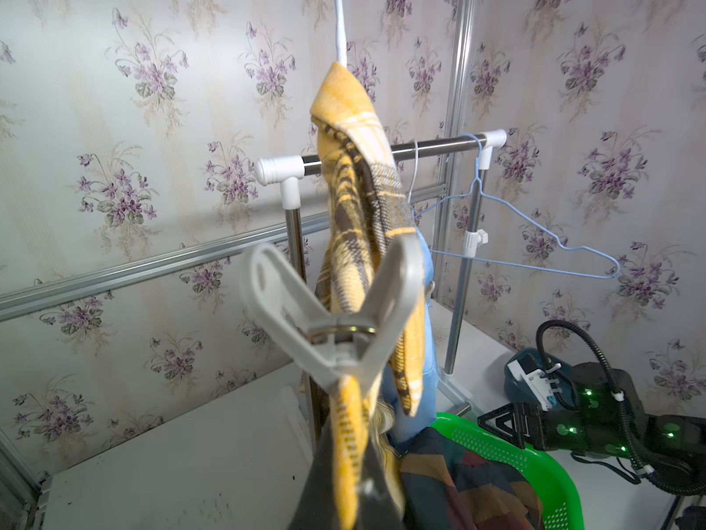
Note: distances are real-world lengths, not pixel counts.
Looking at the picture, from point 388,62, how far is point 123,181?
64.9 cm

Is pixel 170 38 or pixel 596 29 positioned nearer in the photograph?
pixel 170 38

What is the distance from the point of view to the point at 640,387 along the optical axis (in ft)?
2.37

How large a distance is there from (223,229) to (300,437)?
1.550 feet

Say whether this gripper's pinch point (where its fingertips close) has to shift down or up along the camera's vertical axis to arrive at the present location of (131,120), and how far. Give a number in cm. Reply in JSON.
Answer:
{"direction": "up", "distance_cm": 28.4}

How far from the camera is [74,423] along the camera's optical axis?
0.62 metres

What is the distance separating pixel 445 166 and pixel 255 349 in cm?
78.8

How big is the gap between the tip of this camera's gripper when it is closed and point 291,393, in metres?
0.74

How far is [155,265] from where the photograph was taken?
596mm

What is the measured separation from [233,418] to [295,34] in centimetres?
81.9

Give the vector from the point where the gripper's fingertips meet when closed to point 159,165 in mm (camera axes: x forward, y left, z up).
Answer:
(457, 365, 226)

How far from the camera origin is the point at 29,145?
44.3cm

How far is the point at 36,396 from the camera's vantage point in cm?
56.2

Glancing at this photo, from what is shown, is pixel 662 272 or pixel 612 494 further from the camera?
pixel 662 272

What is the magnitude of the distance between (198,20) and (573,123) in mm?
811

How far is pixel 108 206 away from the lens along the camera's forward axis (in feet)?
1.74

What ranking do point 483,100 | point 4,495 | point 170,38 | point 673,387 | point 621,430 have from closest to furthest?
point 621,430, point 170,38, point 4,495, point 673,387, point 483,100

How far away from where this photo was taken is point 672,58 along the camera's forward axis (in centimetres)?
55.1

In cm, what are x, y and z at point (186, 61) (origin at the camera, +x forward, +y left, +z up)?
(51.7, 29.7, 33.8)

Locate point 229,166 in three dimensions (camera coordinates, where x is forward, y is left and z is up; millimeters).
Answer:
(626, 264, 197)

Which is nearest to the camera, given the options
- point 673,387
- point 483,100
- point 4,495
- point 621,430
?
point 621,430

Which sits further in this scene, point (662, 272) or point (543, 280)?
point (543, 280)

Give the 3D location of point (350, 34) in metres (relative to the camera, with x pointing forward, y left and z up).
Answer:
(0.677, 0.007, 0.496)

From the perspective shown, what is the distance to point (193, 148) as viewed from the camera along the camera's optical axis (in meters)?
0.58

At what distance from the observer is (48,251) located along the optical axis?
500mm

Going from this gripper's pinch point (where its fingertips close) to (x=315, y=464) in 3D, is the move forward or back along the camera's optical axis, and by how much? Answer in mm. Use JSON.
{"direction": "back", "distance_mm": 23}

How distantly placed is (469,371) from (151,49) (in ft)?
3.17
